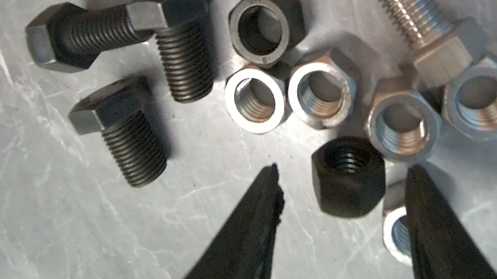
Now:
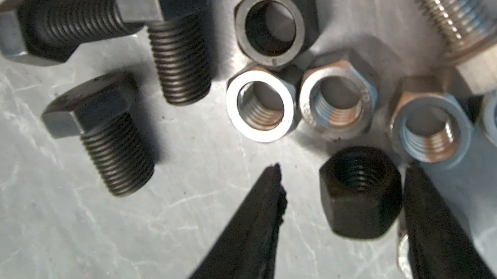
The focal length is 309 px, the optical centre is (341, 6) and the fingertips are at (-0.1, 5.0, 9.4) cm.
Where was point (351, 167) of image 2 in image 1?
[337, 154]
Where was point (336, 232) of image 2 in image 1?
[328, 212]
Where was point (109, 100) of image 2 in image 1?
[125, 100]
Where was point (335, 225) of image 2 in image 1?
[326, 204]
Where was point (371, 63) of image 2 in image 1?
[352, 59]
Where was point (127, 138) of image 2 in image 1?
[142, 134]
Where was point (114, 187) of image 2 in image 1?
[131, 179]
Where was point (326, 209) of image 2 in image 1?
[318, 194]
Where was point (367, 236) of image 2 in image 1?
[356, 214]
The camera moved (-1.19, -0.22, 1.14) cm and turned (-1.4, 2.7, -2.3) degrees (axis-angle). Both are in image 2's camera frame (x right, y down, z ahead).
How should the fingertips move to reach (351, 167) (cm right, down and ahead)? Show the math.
Same point in image 1: (337, 154)
Lens distortion: small
With the camera's turn undone = (337, 154) rotated by (1.4, -2.7, 2.3) degrees = (317, 145)
Parallax in x = 317 − 351 = -34 px
Pixels from centre = 317 − 341 = -24 px
Depth = (focal length × move right − pixels from centre × move ahead) / parallax = (309 × (-1.19) − (-24) × 1.14) / (-34) = (-367.71 − (-27.36)) / (-34) = -340.35 / (-34) = 10.0 cm
Right of the camera ≈ 0.3 cm
Down from the camera ≈ 4.9 cm
From the fingertips = (right, down, depth) − fingertips = (0.3, 4.9, 10.0) − (-0.1, 5.0, 9.4) = (0.4, -0.1, 0.6) cm
Between the fingers? maybe
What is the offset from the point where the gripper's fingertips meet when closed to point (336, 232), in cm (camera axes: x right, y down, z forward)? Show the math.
Same point in image 1: (328, 212)
Lens distortion: small
With the camera's turn undone = (328, 212) rotated by (1.4, -2.7, 2.3) degrees = (306, 201)
Parallax in y = 201 − 232 = -31 px
Pixels from centre = 201 − 6 = 195 px
Depth = (focal length × move down − pixels from centre × move ahead) / parallax = (309 × (-0.22) − 195 × 1.14) / (-31) = (-67.98 − 222.3) / (-31) = -290.28 / (-31) = 9.4 cm
Right of the camera ≈ -0.2 cm
Down from the camera ≈ 6.4 cm
From the fingertips = (right, down, depth) − fingertips = (-0.2, 6.4, 9.4) − (-0.1, 5.0, 9.4) = (-0.1, 1.4, 0.0) cm
Between the fingers? maybe
